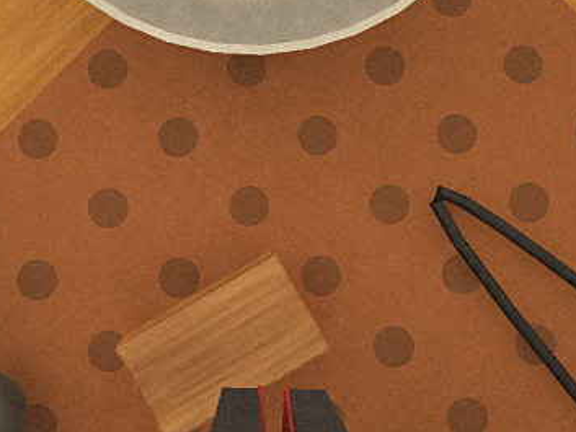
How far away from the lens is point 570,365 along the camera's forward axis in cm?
27.5

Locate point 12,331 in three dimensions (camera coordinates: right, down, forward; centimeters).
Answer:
(-11.6, 4.9, 24.6)

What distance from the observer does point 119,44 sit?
25.3 cm

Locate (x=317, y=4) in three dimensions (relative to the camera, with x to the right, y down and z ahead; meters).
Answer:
(0.011, -0.086, 0.244)

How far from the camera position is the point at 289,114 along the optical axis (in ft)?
0.859

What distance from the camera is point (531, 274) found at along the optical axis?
0.274 metres

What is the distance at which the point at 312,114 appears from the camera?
0.263 m

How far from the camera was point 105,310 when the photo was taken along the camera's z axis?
25.1cm

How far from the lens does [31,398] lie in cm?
24.7

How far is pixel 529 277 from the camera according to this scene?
274 millimetres
